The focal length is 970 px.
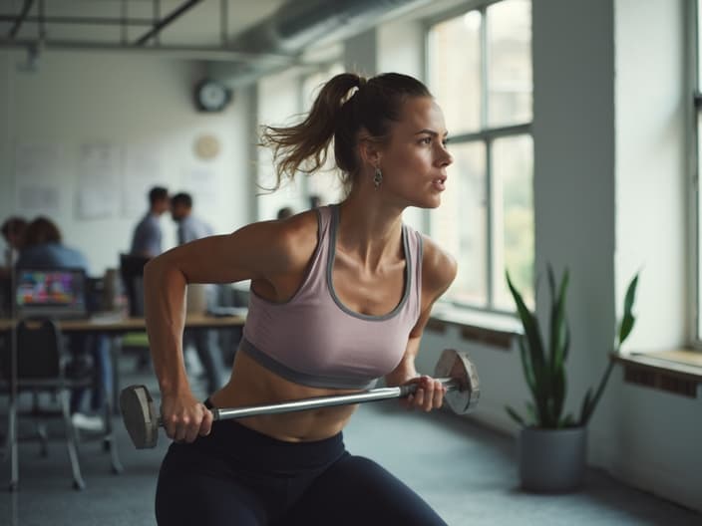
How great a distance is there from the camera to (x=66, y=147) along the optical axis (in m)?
8.99

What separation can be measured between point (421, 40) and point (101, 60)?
376cm

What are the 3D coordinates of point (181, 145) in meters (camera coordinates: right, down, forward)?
(-1.63, -1.13, 9.34)

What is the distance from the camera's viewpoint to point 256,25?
771 centimetres

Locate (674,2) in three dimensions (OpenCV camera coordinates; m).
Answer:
(1.39, -1.12, 4.16)

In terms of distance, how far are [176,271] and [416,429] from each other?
3.76 metres

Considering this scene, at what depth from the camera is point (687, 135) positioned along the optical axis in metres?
4.20

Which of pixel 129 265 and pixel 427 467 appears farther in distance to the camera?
pixel 129 265

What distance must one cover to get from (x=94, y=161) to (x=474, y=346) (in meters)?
4.95

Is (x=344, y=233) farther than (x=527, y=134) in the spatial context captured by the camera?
No

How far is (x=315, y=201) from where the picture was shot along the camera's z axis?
6.61 m

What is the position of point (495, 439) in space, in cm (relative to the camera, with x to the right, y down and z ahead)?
(75, 92, 505)

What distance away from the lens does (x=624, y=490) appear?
13.2 feet

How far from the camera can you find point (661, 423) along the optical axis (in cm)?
393

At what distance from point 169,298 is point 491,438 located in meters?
3.63

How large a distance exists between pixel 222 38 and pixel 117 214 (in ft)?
9.06

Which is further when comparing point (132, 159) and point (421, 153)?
point (132, 159)

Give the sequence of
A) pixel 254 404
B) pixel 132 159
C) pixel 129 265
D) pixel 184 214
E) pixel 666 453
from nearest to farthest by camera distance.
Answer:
pixel 254 404
pixel 666 453
pixel 129 265
pixel 184 214
pixel 132 159

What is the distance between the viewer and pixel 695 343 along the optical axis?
422 cm

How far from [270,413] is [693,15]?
3242mm

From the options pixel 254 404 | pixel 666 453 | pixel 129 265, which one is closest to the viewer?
pixel 254 404

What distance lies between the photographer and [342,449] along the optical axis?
193 cm

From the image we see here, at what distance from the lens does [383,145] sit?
1805 millimetres
